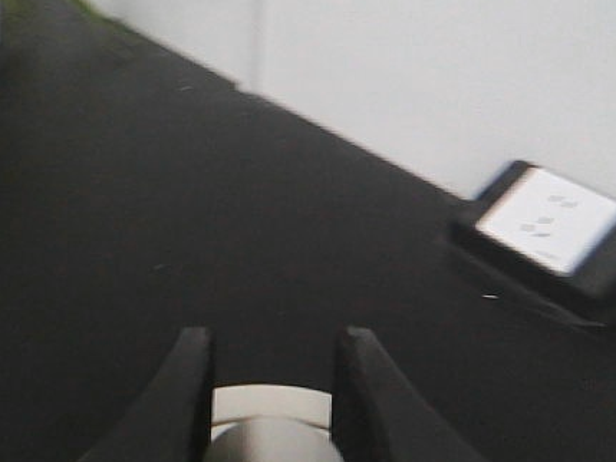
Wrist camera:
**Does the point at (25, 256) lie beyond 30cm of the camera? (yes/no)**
yes

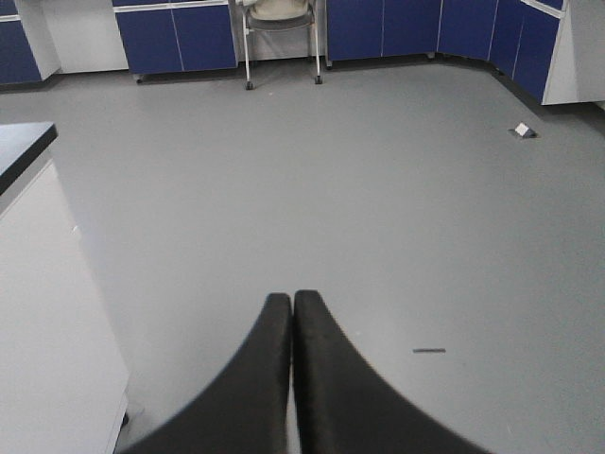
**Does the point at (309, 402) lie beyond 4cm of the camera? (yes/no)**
yes

